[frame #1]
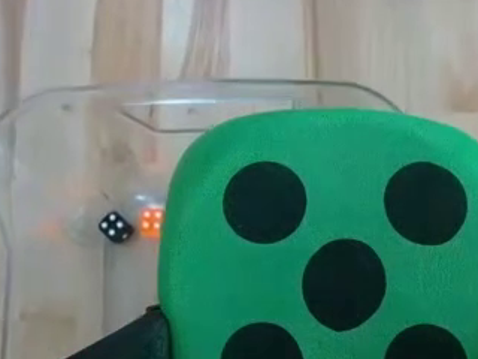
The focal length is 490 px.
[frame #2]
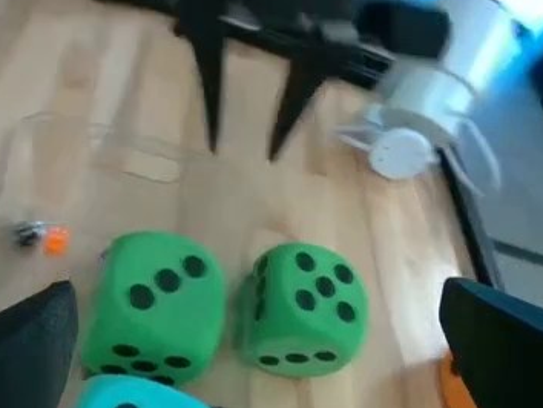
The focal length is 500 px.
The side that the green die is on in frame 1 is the right.
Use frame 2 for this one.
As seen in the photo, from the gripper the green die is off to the left.
